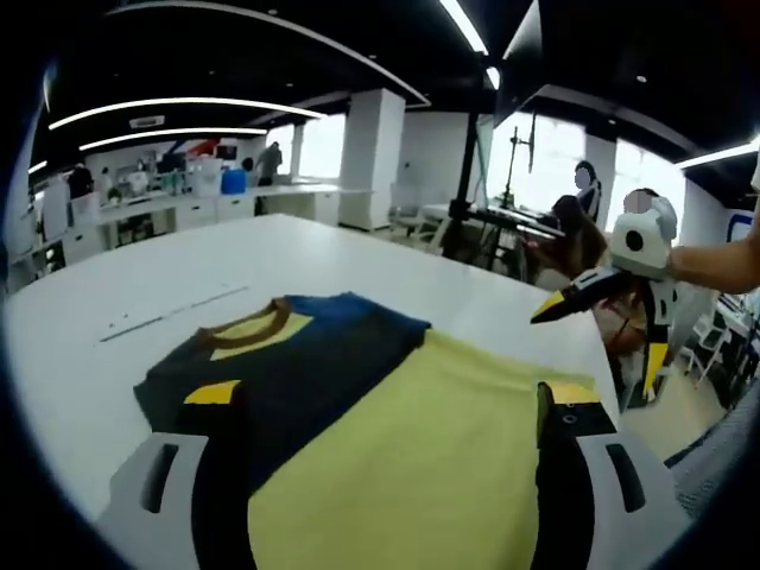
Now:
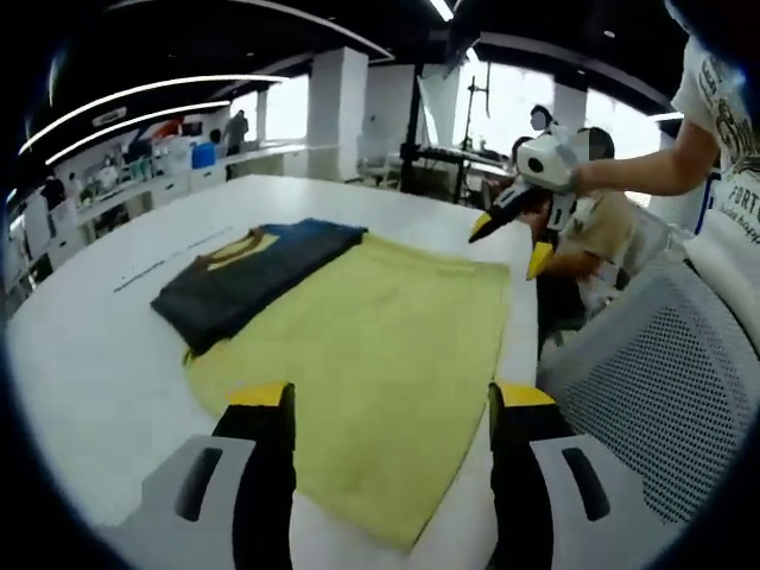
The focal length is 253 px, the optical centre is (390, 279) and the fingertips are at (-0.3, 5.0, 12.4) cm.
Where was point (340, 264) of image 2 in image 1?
[399, 381]
